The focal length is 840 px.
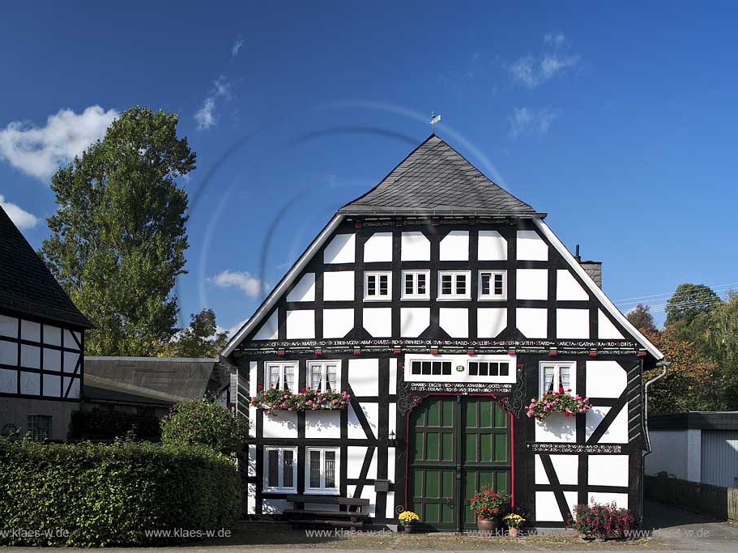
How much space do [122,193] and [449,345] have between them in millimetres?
25885

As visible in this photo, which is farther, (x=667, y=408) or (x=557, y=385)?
(x=667, y=408)

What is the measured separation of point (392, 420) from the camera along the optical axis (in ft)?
67.9

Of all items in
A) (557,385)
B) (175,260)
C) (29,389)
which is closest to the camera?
(557,385)

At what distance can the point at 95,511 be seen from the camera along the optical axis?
15.7m

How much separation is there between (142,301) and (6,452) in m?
26.4

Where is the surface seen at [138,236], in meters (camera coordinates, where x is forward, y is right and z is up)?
(42.67, -11.80, 2.07)

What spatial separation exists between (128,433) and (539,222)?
10.9m

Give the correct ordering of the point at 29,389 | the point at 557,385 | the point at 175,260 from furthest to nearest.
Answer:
the point at 175,260 > the point at 29,389 > the point at 557,385

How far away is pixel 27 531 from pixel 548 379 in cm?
1203

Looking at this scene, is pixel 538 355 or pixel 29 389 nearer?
pixel 538 355

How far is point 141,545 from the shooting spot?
1584 cm

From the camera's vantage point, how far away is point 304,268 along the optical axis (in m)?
21.4

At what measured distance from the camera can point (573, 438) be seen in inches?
801

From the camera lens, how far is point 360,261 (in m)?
21.4

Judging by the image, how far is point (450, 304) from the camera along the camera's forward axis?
21000mm

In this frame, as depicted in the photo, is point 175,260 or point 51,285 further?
point 175,260

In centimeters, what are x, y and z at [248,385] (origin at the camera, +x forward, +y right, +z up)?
(2135, -308, -279)

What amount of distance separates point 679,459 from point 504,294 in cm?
1196

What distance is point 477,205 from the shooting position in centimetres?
2119

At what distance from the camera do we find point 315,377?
2110 cm

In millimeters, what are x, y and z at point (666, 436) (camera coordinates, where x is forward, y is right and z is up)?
(29881, 10500, -5638)

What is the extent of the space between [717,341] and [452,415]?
4149cm
